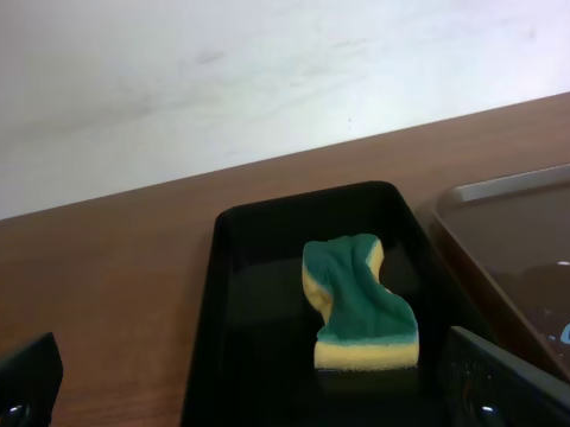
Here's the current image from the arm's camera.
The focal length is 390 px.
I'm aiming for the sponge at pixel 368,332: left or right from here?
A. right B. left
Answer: A.
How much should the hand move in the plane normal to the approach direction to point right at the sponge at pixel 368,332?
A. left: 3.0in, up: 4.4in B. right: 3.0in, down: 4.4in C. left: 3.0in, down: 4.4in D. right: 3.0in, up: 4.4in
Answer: B.
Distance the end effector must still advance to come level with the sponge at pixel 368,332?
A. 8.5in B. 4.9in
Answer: B.
